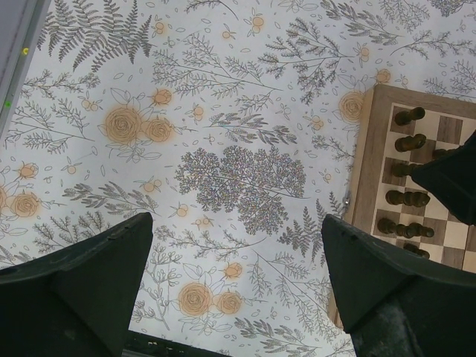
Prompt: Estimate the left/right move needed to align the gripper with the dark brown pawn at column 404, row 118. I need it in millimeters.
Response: It's 189mm to the right.

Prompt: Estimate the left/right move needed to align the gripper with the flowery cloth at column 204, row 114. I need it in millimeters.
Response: It's 41mm to the left.

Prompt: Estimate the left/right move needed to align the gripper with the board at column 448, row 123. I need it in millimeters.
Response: It's 252mm to the right.

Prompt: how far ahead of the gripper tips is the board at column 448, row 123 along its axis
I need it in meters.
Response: About 0.196m along the axis.

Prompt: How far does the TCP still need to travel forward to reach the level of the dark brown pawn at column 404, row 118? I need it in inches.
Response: That'd be 7.3in.

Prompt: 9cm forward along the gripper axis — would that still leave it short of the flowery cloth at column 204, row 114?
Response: yes

